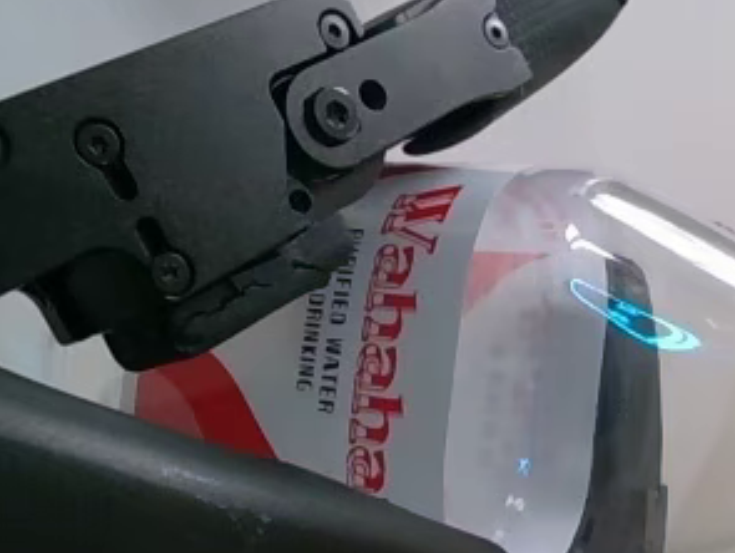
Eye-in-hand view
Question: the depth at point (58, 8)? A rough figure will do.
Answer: 194 mm

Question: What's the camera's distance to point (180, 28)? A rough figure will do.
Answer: 214 mm

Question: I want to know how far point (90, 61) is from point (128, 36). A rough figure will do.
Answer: 11 mm

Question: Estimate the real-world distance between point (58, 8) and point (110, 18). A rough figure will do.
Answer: 11 mm

